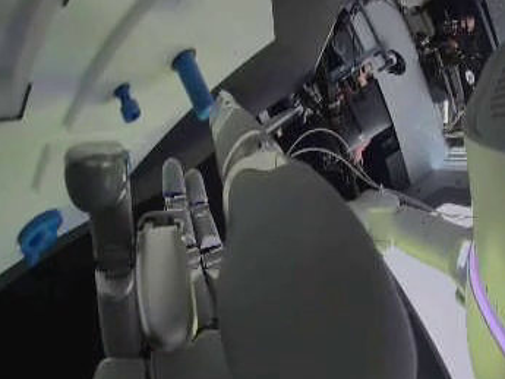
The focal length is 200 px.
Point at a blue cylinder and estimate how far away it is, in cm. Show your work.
Pixel: (183, 63)
Opposite edges: (181, 53), (207, 118)
Span in the image = sqrt((207 - 181)^2 + (118 - 53)^2) = 70 px
True span: about 4.8 cm
Depth = focal length * true span / span in the image = 200 * 4.8 / 70 = 13.7 cm
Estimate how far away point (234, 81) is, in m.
0.26
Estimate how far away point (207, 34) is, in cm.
13.1
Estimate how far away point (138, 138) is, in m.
0.20
